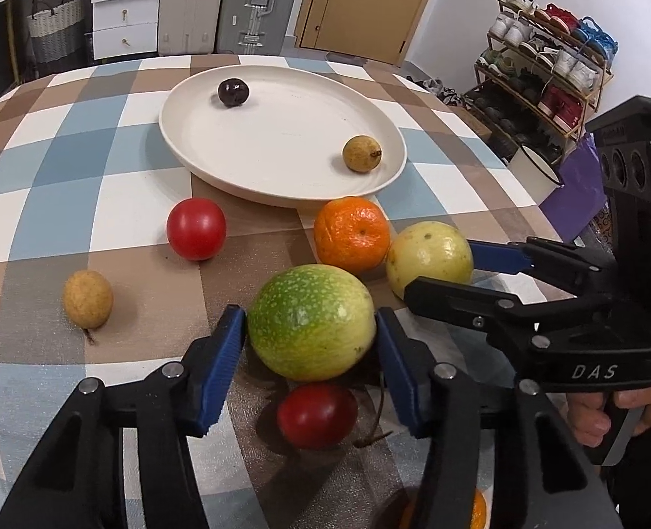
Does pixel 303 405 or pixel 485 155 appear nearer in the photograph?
pixel 303 405

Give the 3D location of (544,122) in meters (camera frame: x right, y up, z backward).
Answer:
(1.142, 0.683, -1.092)

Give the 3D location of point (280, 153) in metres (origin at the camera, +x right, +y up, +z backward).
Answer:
(-0.034, 0.083, -0.211)

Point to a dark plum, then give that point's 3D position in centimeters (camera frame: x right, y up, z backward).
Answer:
(234, 91), at (-7.8, 14.7, -21.7)

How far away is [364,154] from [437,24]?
2.331 metres

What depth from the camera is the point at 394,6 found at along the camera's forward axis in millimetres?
1510

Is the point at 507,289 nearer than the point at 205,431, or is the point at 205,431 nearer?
the point at 205,431

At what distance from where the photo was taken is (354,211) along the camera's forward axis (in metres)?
0.147

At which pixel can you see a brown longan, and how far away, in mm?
(361, 153), 204 mm

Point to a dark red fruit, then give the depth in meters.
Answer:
[317,415], 0.099 meters

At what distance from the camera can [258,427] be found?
11.3 centimetres

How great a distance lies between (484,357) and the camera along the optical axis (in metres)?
0.165

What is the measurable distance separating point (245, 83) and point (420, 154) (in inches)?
7.28

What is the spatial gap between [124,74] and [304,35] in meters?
1.905

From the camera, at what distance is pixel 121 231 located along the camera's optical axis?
141 millimetres

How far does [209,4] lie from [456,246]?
150.4 centimetres

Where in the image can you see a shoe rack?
(545, 66)

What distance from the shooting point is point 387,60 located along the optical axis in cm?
194.6

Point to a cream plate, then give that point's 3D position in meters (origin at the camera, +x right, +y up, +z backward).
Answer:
[200,149], at (-0.090, 0.082, -0.189)

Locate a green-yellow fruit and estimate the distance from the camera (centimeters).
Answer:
(312,321), 9.9 centimeters

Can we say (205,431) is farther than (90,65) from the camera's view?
No

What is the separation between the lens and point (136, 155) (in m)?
0.174

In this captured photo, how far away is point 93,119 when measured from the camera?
0.592 feet
